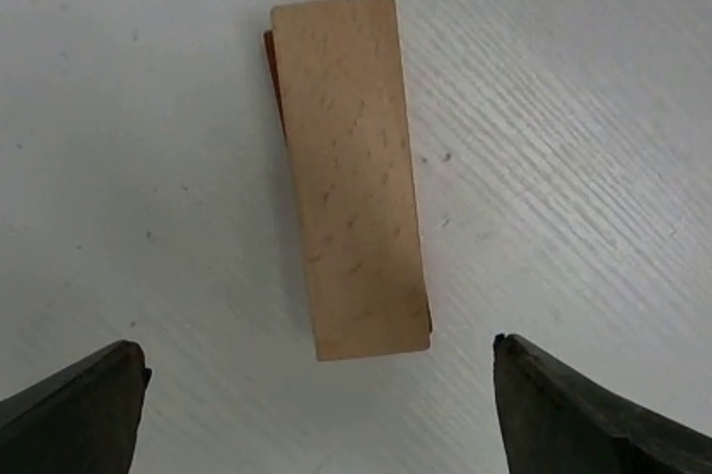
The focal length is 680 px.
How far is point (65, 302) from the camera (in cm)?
20.2
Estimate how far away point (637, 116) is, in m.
0.190
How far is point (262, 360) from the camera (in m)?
0.204
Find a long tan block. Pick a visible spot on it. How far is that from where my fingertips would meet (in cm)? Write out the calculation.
Where the fingertips would meet: at (317, 347), depth ≈ 14.9 cm
Long tan block: at (332, 50), depth ≈ 16.1 cm
Ahead = object depth - fingertip depth = 16.1 - 14.9 = 1.2 cm
Right of the fingertips ≈ 0.3 cm
Down from the fingertips ≈ -6.9 cm
Total distance = √(ahead² + right² + down²) = √(1.2² + 0.3² + (-6.9)²) = 7.0 cm
